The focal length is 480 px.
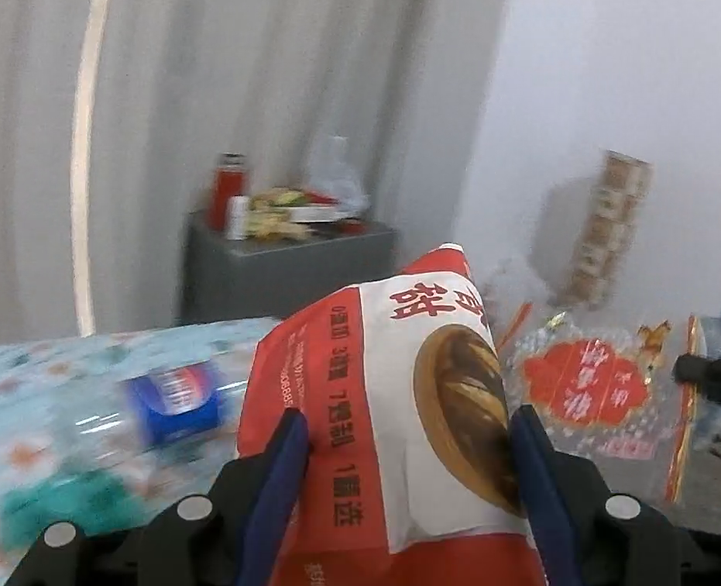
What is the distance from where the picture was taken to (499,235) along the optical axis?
161.1 centimetres

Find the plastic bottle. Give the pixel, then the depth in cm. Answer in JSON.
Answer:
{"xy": [173, 401], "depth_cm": 36.0}

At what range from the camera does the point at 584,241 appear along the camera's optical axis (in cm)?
148.8

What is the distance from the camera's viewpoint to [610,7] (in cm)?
140.2

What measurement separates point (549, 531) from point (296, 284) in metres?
1.140

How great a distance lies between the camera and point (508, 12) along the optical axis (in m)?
1.176

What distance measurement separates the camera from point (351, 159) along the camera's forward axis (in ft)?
5.231

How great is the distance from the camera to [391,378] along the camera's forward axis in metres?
0.123

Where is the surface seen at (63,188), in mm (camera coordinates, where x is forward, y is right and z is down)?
(921, -684, -237)

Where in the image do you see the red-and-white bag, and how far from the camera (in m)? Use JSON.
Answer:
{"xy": [401, 452], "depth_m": 0.109}

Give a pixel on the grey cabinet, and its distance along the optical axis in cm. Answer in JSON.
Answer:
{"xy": [285, 266], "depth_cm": 114.7}

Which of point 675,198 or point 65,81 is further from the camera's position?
point 675,198

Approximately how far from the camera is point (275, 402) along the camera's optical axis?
0.139 meters

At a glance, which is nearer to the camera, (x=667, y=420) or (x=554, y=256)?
(x=667, y=420)

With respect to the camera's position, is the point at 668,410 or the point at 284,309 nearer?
the point at 668,410

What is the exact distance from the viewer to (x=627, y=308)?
1571mm

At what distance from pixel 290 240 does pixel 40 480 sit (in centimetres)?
93.2

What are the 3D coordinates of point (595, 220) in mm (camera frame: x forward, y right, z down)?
(1446, 779, -248)

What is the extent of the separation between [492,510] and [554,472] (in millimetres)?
20

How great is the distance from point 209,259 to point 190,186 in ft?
0.703
